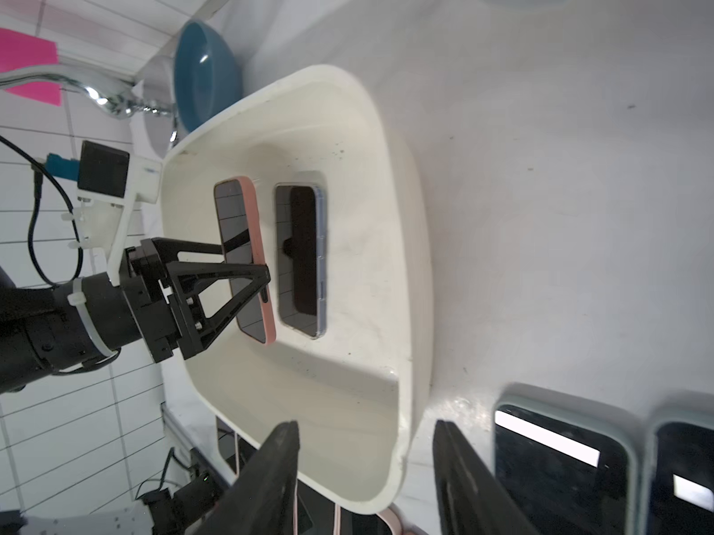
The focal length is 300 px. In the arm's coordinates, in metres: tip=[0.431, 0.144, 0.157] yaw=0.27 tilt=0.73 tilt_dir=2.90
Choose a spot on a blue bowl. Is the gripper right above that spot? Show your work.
Blue bowl: at (200, 101)
Going straight down, the gripper lands at: (495, 325)
Error right in the picture: about -0.377 m
Error up in the picture: about 0.212 m
Picture right, in the arm's axes = (cos(yaw), sin(yaw)) = (cos(0.27), sin(0.27)) = (0.964, 0.267)
Picture up, in the arm's axes = (-sin(yaw), cos(yaw)) = (-0.267, 0.964)
Move = error right * picture right + error up * picture up = -0.377 * (0.964, 0.267) + 0.212 * (-0.267, 0.964) = (-0.420, 0.104) m
Target = tip + move = (0.431, 0.144) + (-0.420, 0.104) = (0.011, 0.248) m
Length of the move = sqrt((-0.420)^2 + 0.104^2) = 0.433 m
Lined up (within 0.02 m)? 0.433 >= 0.02, so no
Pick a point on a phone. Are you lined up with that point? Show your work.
Phone: at (301, 205)
Going straight down, the gripper lands at: (495, 325)
Error right in the picture: about -0.187 m
Error up in the picture: about 0.082 m
Picture right, in the arm's axes = (cos(yaw), sin(yaw)) = (cos(0.27), sin(0.27)) = (0.964, 0.267)
Picture up, in the arm's axes = (-sin(yaw), cos(yaw)) = (-0.267, 0.964)
Move = error right * picture right + error up * picture up = -0.187 * (0.964, 0.267) + 0.082 * (-0.267, 0.964) = (-0.202, 0.029) m
Target = tip + move = (0.431, 0.144) + (-0.202, 0.029) = (0.229, 0.173) m
Length of the move = sqrt((-0.202)^2 + 0.029^2) = 0.204 m
Lined up (within 0.02 m)? 0.204 >= 0.02, so no
